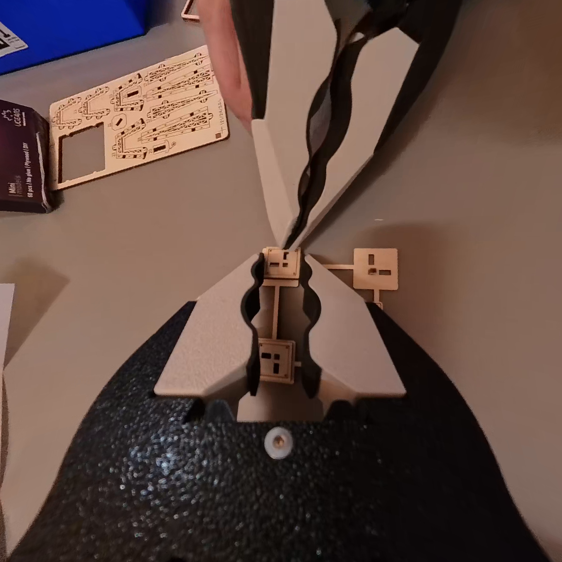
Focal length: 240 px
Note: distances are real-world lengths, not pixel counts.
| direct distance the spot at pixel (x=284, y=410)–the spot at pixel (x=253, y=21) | 17.7 cm |
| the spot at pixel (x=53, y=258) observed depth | 19.5 cm |
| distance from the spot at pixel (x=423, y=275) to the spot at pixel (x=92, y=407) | 15.9 cm |
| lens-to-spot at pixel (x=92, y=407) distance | 6.1 cm |
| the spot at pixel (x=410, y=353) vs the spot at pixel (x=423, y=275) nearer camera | the spot at pixel (x=410, y=353) |
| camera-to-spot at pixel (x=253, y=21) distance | 7.9 cm |
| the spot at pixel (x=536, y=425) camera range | 11.9 cm |
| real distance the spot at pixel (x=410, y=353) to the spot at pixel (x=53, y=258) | 26.2 cm |
